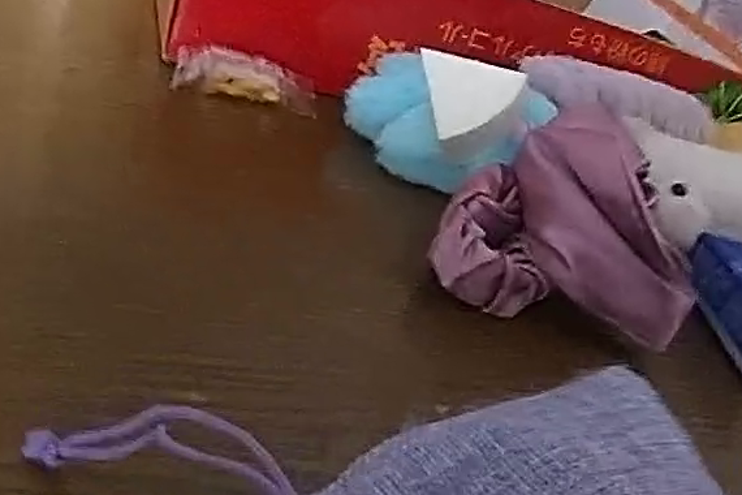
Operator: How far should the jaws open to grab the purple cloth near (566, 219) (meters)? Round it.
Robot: 0.06 m.
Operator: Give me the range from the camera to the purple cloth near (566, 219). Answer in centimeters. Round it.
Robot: 30 cm.
